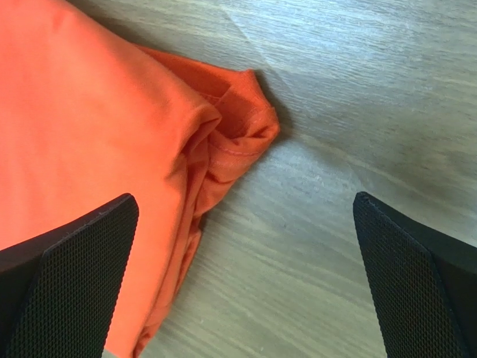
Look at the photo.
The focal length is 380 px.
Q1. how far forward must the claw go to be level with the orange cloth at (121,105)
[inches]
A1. 2 inches

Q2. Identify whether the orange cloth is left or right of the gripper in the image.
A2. left

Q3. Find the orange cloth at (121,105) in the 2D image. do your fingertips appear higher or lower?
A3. lower

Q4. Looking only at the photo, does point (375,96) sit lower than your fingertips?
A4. no

